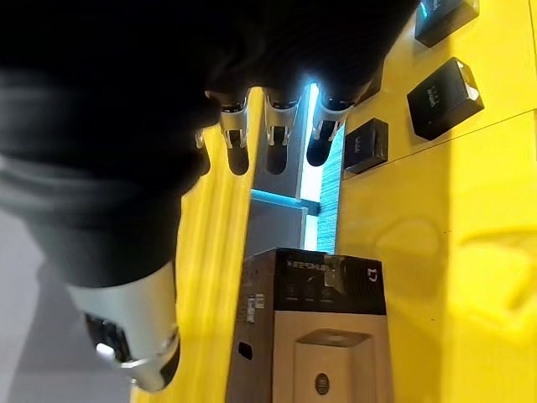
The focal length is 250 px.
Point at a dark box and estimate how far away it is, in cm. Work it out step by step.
Pixel: (446, 98)
Opposite edges: (428, 77), (457, 124)
Size in the image = √((457 - 428)² + (124 - 77)²) = 55 px
Actual size ≈ 10.7 cm
Depth = focal length · actual size / size in the image = 250 · 10.7 / 55 = 48.6 cm
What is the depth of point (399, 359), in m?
0.485
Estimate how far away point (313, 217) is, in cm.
98.9
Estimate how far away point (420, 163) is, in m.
0.516
